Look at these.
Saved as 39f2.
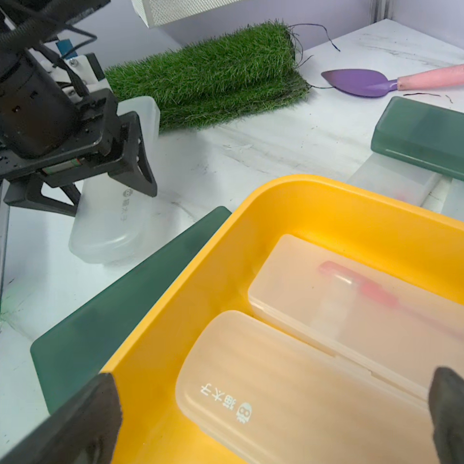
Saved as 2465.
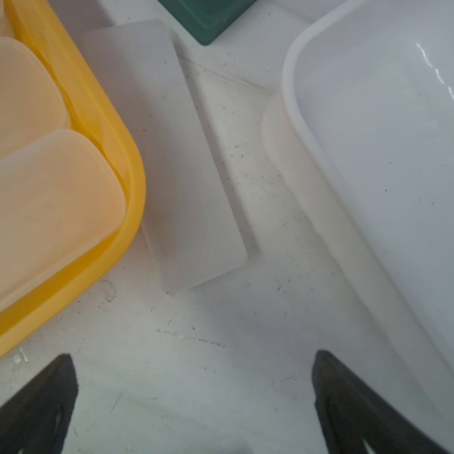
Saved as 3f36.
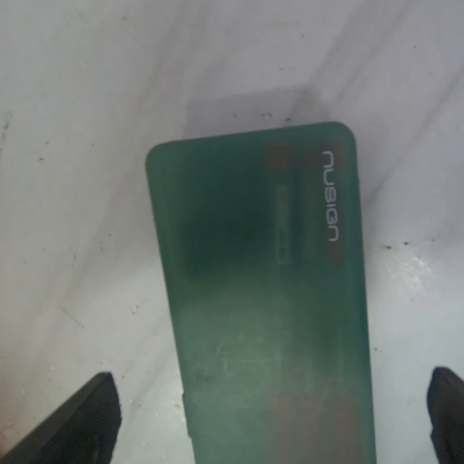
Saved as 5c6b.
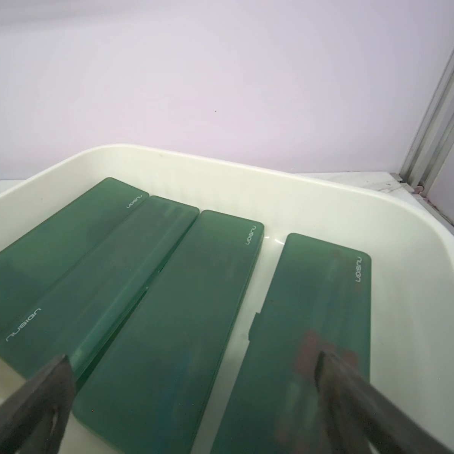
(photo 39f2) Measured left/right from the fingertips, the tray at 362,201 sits 73 mm right.
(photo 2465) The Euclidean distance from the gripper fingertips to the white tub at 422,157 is 302 mm.
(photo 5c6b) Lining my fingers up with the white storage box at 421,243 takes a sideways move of 163 mm right.
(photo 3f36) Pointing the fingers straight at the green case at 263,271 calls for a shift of 3 mm left and 20 mm up.
